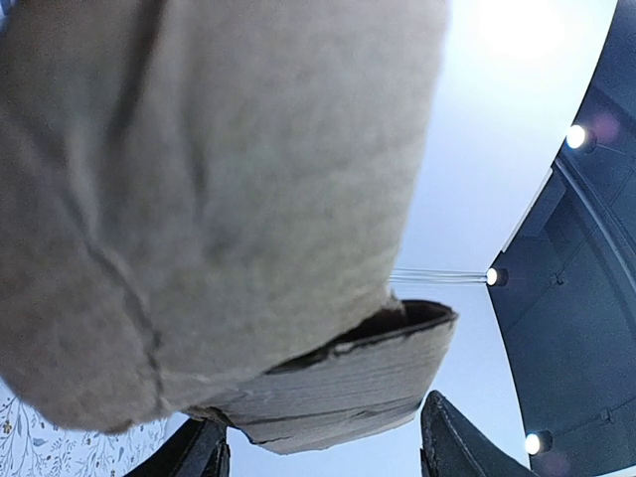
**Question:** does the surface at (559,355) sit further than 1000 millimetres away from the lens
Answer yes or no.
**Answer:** Yes

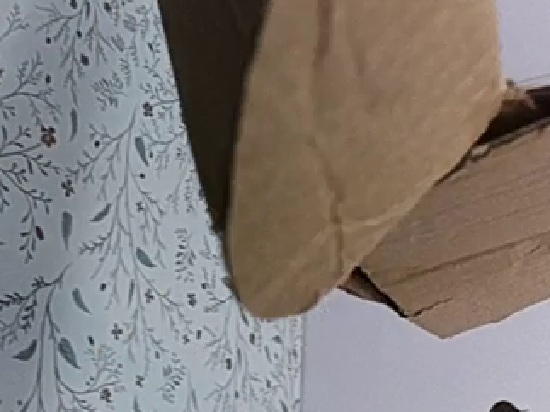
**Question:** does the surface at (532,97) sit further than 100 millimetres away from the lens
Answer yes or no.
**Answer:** No

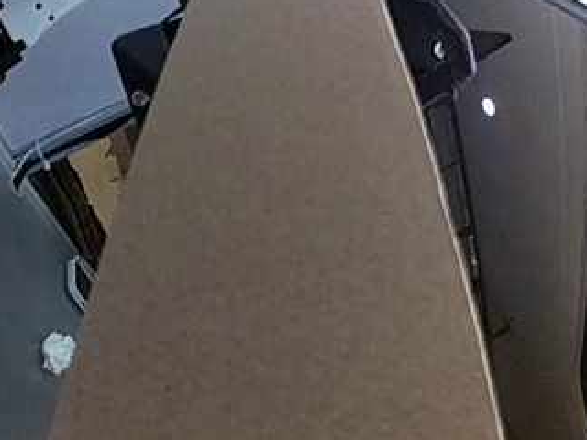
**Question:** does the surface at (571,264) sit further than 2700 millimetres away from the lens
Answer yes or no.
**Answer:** Yes

